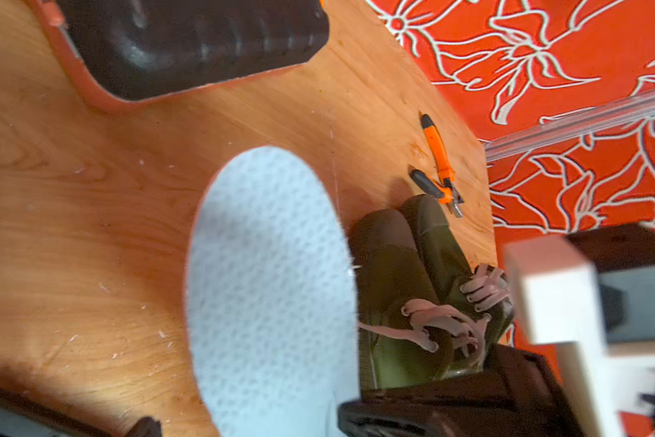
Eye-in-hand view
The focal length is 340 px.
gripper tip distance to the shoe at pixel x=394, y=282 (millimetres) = 237
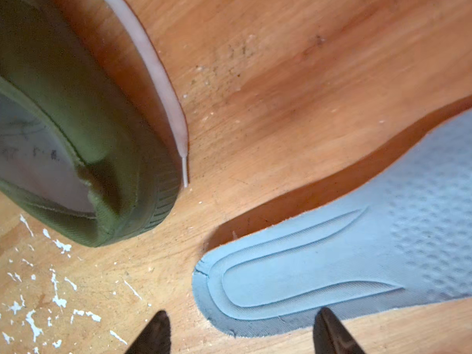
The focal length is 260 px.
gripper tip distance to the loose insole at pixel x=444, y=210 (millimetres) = 118
